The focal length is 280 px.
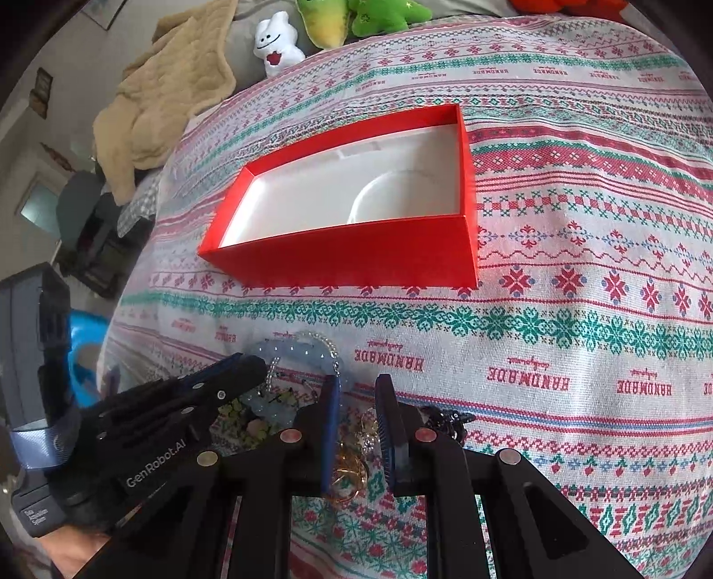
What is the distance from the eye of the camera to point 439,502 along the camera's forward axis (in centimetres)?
4.8

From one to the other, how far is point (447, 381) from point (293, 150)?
0.19 meters

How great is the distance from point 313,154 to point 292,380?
6.24 inches

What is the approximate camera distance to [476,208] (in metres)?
0.14

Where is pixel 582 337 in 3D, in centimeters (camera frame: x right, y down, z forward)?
(10.3, 1.9, 9.3)

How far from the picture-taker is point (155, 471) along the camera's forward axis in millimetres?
59

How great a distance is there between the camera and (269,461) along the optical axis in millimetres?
63

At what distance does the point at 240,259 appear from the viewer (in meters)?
0.17

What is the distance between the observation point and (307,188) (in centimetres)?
17.7

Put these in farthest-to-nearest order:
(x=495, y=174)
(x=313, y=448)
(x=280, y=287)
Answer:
(x=280, y=287) → (x=495, y=174) → (x=313, y=448)

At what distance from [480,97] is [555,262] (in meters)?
0.19

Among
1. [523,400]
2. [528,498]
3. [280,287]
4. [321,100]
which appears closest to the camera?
[528,498]

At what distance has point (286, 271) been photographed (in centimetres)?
17.2

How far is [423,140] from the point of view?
0.468 feet

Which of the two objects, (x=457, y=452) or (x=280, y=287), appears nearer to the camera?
(x=457, y=452)

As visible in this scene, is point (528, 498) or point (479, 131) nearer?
point (528, 498)

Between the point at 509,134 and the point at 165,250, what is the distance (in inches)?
15.81

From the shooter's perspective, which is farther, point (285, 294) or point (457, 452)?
point (285, 294)

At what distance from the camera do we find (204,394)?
11.2 centimetres

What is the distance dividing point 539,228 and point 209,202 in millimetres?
354

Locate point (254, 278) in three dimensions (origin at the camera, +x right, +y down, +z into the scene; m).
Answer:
(-0.076, -0.009, 0.195)

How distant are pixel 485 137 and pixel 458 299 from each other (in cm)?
13.0

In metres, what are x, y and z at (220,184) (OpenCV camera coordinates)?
(-0.177, -0.142, 0.314)
